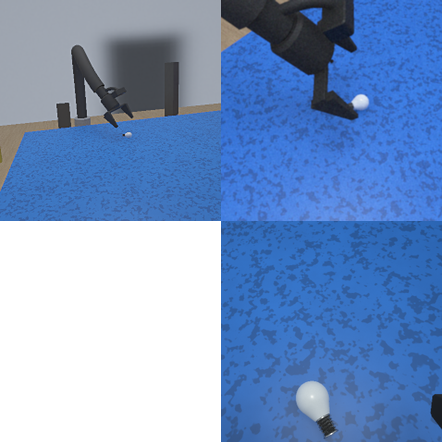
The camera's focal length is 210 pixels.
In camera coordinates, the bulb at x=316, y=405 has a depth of 146 millimetres.
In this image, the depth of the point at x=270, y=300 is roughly 210 millimetres.
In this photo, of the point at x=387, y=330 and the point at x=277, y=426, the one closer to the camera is the point at x=277, y=426.
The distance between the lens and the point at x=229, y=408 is 161 millimetres.
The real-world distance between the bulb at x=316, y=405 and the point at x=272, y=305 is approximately 110 millimetres.
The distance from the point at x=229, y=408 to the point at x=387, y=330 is 150 millimetres.
